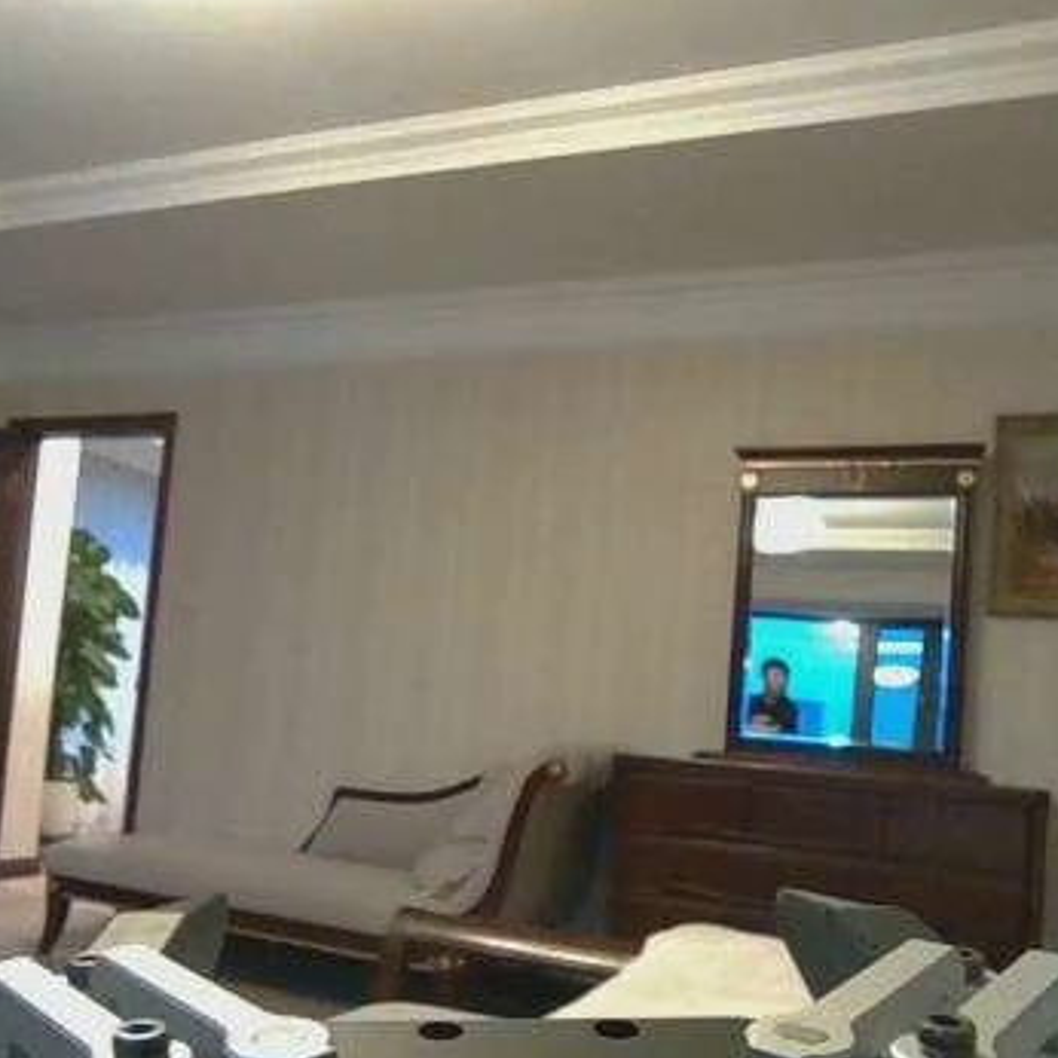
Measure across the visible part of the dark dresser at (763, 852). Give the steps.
True size ≈ 110.3 cm
Opposite edges: (614, 841), (1041, 873)
Apparent size = √((1041 − 614)² + (873 − 841)²) = 428 px
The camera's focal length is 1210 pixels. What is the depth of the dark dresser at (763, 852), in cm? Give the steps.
Depth = focal length × true size / apparent size = 1210 × 110.3 / 428 = 311.8 cm
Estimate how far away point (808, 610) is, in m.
3.724
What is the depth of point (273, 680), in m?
4.553
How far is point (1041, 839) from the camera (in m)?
3.014
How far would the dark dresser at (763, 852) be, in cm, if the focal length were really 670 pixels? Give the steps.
Depth = focal length × true size / apparent size = 670 × 110.3 / 428 = 172.7 cm
